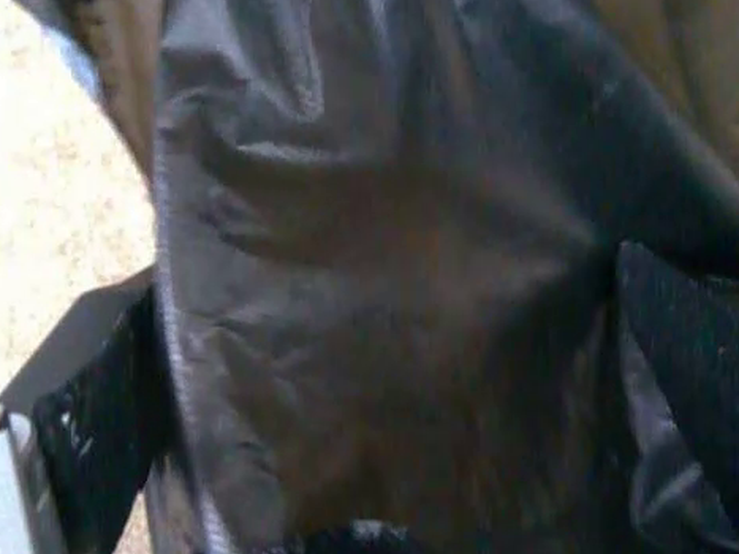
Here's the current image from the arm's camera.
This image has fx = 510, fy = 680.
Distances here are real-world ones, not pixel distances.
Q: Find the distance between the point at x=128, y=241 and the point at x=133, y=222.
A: Around 0.010 m.
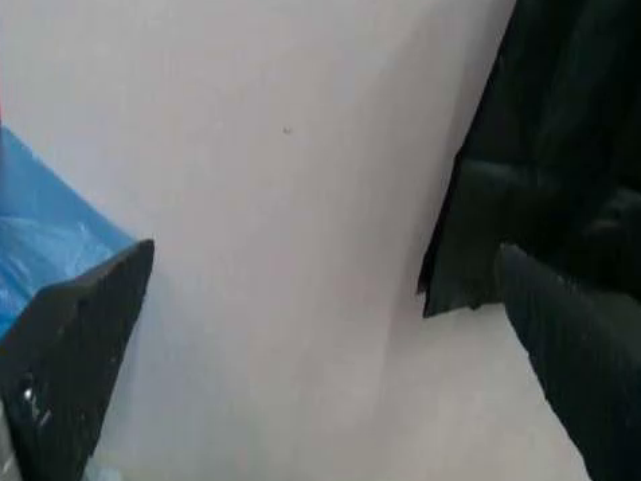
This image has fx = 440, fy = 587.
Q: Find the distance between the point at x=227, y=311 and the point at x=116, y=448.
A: Around 0.218 m.
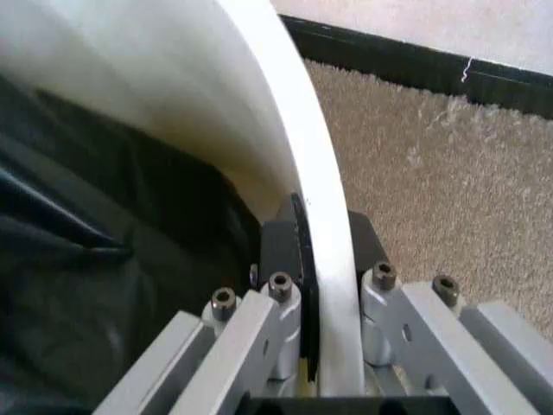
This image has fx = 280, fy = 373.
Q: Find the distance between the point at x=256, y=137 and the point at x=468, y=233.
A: Around 0.290 m.
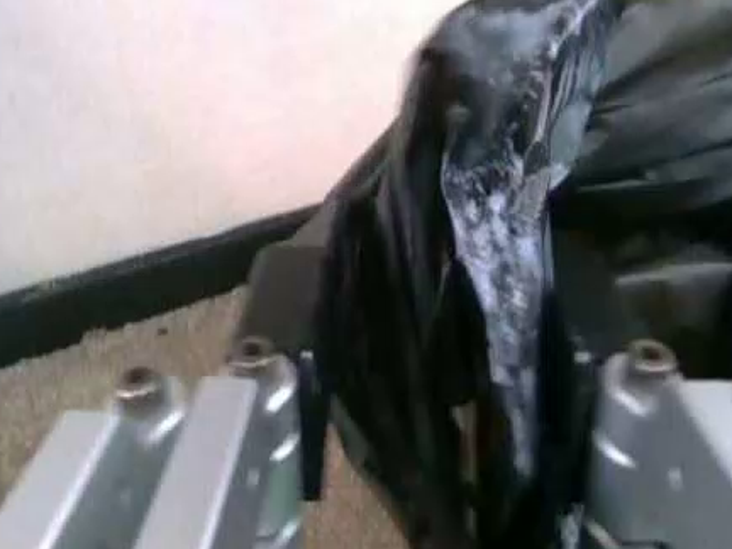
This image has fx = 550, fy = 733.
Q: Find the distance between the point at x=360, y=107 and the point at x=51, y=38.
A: Around 0.225 m.
